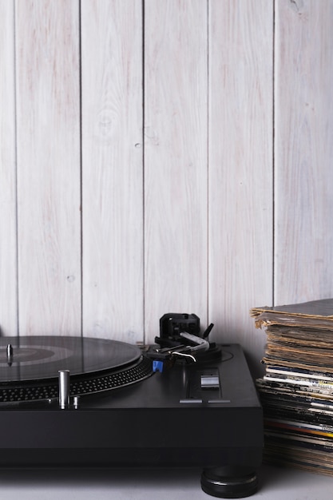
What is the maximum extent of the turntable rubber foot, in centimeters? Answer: 5.7
